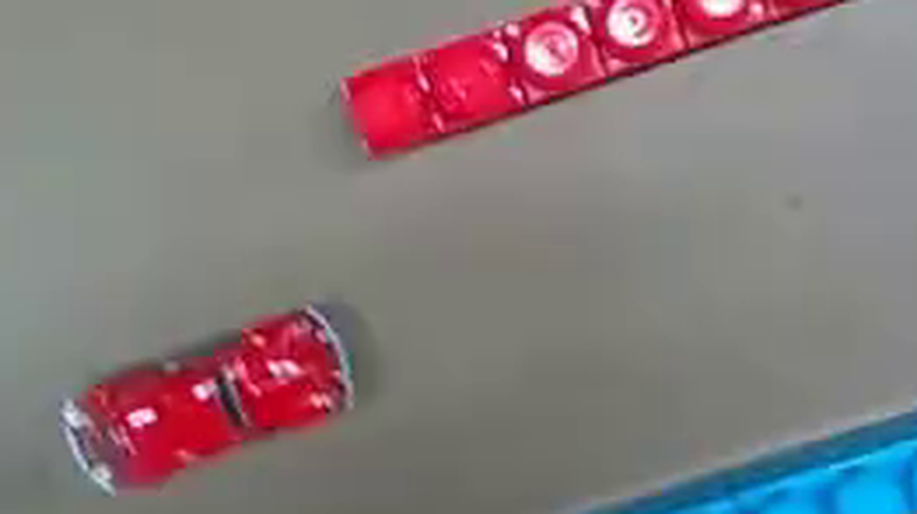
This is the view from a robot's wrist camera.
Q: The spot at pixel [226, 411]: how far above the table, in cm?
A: 3.4
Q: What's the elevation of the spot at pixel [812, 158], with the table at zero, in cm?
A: 0.0
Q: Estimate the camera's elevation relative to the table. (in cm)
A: 54.4
